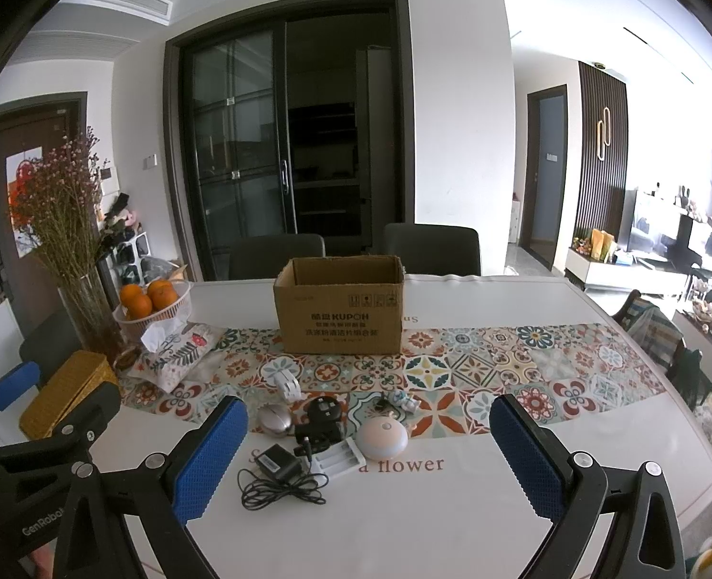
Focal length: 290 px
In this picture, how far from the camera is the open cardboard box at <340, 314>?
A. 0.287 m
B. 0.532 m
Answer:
B. 0.532 m
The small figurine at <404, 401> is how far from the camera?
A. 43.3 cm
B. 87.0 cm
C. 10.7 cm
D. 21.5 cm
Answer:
A. 43.3 cm
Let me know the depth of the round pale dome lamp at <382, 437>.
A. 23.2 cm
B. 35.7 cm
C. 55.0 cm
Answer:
B. 35.7 cm
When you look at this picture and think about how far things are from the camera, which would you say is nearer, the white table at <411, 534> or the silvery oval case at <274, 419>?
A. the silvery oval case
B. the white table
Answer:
B. the white table
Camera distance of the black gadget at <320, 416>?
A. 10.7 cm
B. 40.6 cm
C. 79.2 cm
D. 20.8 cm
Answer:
B. 40.6 cm
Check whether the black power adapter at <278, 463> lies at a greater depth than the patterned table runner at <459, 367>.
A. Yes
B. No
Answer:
B. No
